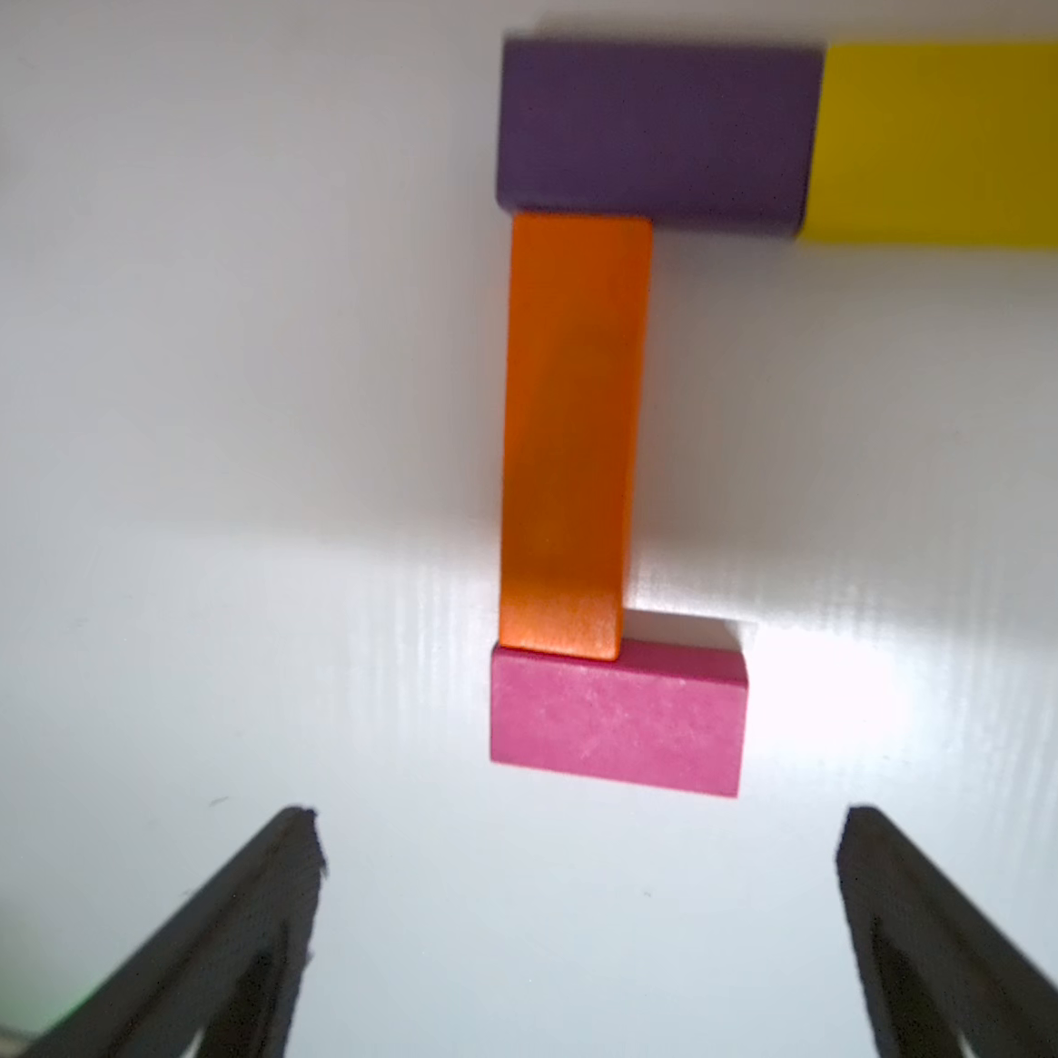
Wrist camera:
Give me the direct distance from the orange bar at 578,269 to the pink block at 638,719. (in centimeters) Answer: about 9.3 cm
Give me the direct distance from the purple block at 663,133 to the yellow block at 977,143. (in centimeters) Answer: about 5.7 cm
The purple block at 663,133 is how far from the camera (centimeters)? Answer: about 11.8 cm
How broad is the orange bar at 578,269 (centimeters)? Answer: about 2.8 cm
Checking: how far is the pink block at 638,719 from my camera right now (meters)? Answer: about 0.140 m
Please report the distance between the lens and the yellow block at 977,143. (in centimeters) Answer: about 11.2 cm
